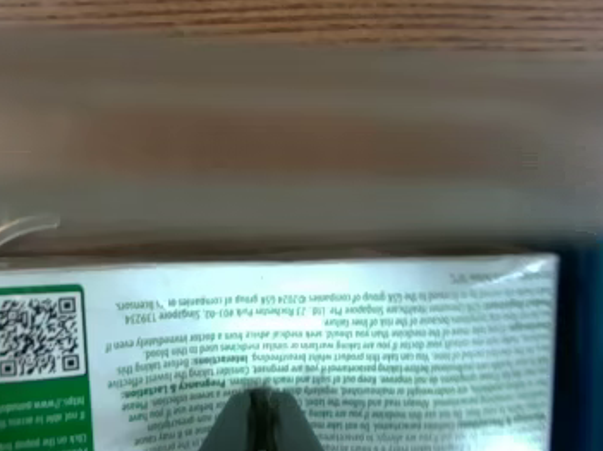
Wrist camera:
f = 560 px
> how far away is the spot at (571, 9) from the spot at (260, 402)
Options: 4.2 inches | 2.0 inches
4.2 inches
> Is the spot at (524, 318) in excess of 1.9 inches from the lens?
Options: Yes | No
Yes
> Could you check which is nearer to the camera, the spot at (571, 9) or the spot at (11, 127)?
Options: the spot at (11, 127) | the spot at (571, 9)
the spot at (11, 127)
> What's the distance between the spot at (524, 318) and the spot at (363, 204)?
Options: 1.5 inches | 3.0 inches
1.5 inches
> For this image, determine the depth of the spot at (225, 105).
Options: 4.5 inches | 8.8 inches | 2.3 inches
4.5 inches
